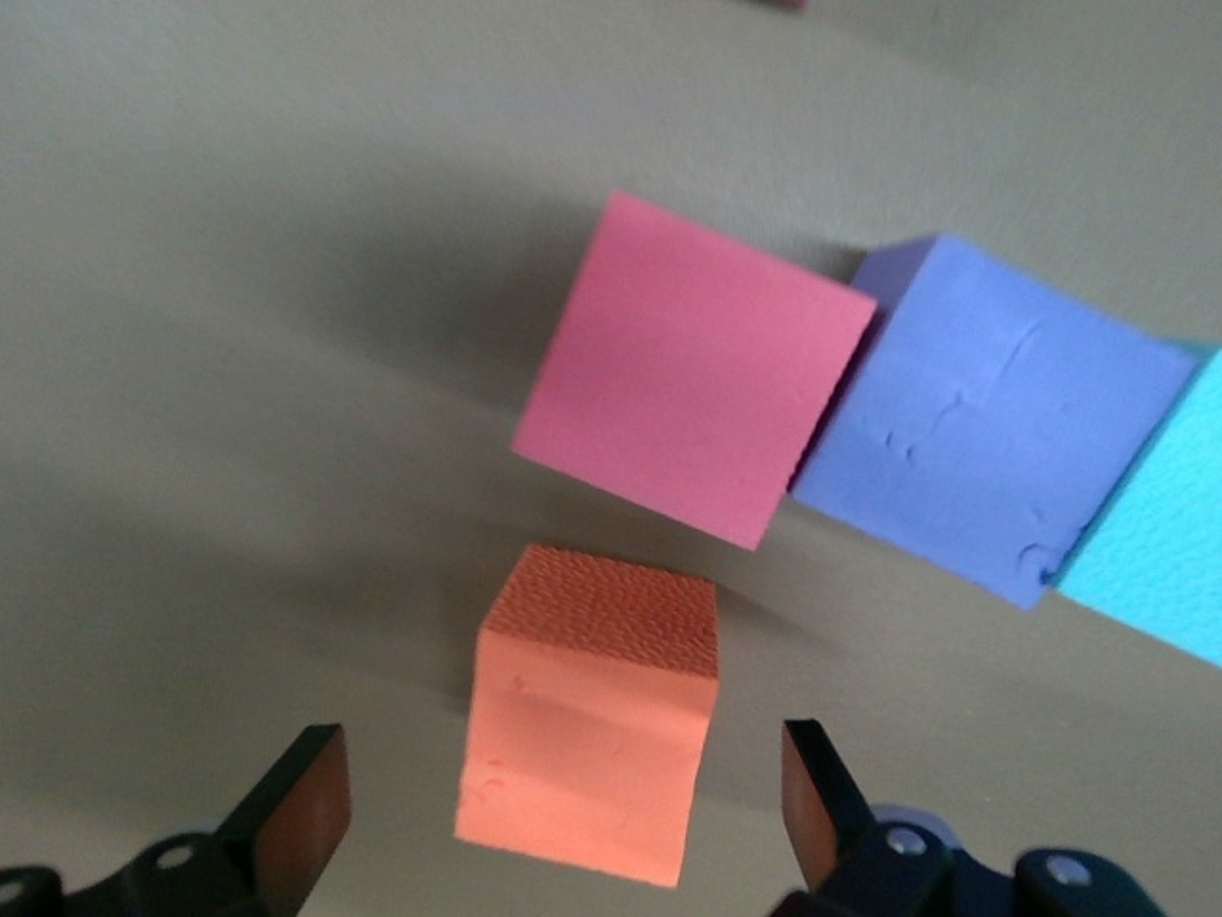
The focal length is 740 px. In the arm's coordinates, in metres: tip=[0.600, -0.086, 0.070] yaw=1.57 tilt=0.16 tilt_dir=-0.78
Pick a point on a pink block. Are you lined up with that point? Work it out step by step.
Pink block: pixel (701, 352)
Going straight down, the gripper lands at: (577, 693)
Error right in the image ≈ 0.029 m
Error up in the image ≈ 0.082 m
Image right, in the arm's axes = (cos(yaw), sin(yaw)) = (cos(1.57), sin(1.57)) = (0.001, 1.000)
Image up, in the arm's axes = (-sin(yaw), cos(yaw)) = (-1.000, 0.001)
Move = error right · image right + error up · image up = 0.029 · (0.001, 1.000) + 0.082 · (-1.000, 0.001) = (-0.082, 0.029) m
New position = tip + move = (0.600, -0.086) + (-0.082, 0.029) = (0.518, -0.057) m
Distance to move = √((-0.082)² + 0.029²) = 0.087 m
Lined up (within 0.02 m)? 0.087 ≥ 0.02, so no
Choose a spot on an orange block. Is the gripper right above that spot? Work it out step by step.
Orange block: pixel (596, 654)
Going straight down, the gripper lands at: (577, 693)
Error right in the image ≈ 0.005 m
Error up in the image ≈ 0.010 m
Image right, in the arm's axes = (cos(yaw), sin(yaw)) = (cos(1.57), sin(1.57)) = (0.001, 1.000)
Image up, in the arm's axes = (-sin(yaw), cos(yaw)) = (-1.000, 0.001)
Move = error right · image right + error up · image up = 0.005 · (0.001, 1.000) + 0.010 · (-1.000, 0.001) = (-0.010, 0.005) m
New position = tip + move = (0.600, -0.086) + (-0.010, 0.005) = (0.590, -0.081) m
Distance to move = √((-0.010)² + 0.005²) = 0.011 m
Lined up (within 0.02 m)? 0.011 < 0.02, so yes
